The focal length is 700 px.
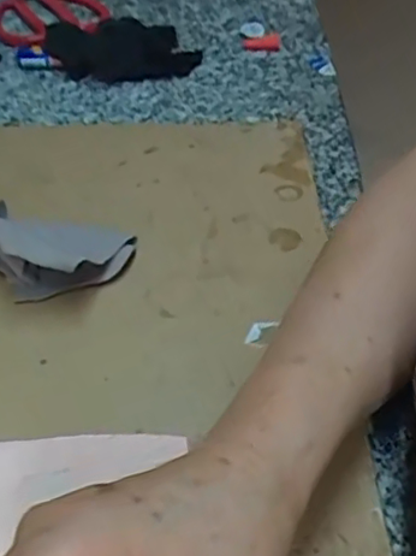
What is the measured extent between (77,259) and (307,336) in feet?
0.426

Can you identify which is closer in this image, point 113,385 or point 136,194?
point 113,385

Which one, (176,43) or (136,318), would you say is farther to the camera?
(176,43)

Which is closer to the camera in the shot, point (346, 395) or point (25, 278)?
point (346, 395)

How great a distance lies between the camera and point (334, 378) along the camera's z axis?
26.5 cm

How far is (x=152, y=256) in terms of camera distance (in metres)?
0.400

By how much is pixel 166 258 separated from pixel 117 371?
0.275 ft

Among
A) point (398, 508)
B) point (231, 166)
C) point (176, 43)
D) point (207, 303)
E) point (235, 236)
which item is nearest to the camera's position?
point (398, 508)

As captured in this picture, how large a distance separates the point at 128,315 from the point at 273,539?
0.584 ft

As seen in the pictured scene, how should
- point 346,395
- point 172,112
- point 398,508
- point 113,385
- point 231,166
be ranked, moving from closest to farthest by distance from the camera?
point 346,395
point 398,508
point 113,385
point 231,166
point 172,112

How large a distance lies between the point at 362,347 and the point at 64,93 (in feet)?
1.187

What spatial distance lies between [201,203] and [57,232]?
0.099 metres

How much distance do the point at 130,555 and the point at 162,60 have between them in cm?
44.3

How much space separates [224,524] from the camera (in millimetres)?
205

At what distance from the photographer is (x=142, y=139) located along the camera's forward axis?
50.1 centimetres

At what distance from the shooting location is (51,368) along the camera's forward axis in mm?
347

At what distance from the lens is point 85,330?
0.362 m

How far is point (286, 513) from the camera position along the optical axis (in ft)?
0.723

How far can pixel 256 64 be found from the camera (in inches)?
23.09

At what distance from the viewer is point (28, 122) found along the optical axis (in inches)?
20.68

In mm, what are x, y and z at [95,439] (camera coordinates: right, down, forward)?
(-51, 73, 312)

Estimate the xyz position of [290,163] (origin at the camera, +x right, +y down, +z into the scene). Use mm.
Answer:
(55, -76, 477)

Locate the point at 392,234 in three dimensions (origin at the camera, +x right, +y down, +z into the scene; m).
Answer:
(0.085, -0.020, 0.324)
